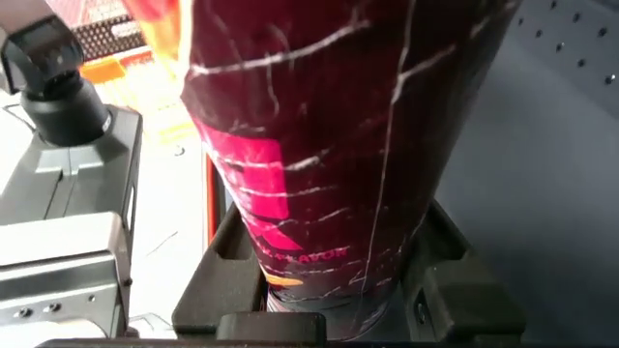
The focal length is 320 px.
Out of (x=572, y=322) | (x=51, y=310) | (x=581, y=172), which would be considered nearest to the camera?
(x=572, y=322)

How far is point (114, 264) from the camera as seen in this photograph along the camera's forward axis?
34.3 cm

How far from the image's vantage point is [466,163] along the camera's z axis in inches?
9.22

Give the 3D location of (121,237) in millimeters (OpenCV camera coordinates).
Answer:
(-218, 76, 367)

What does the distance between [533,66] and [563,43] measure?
30 mm

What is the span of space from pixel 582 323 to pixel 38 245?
0.471 metres

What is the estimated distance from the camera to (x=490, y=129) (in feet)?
0.834

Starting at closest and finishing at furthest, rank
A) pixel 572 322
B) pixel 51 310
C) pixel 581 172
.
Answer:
pixel 572 322
pixel 581 172
pixel 51 310

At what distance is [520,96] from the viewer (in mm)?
277

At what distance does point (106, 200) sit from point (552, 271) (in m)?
0.447

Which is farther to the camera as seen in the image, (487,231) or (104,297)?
(104,297)

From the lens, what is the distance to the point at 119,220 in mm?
371

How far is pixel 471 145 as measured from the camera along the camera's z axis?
0.245 m

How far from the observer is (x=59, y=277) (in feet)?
1.084

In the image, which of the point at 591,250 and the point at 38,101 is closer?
the point at 591,250

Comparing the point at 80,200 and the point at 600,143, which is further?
the point at 80,200

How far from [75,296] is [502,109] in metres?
0.456

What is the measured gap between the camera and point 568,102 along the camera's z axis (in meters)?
0.260

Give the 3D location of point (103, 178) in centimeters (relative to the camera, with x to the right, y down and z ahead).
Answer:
(-27.2, 0.8, 41.8)

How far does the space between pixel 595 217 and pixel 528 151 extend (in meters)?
0.061

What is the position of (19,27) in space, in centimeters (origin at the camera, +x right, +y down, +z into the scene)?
(-31.4, -15.8, 34.3)

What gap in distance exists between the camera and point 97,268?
13.30 inches

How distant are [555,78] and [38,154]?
60.6cm
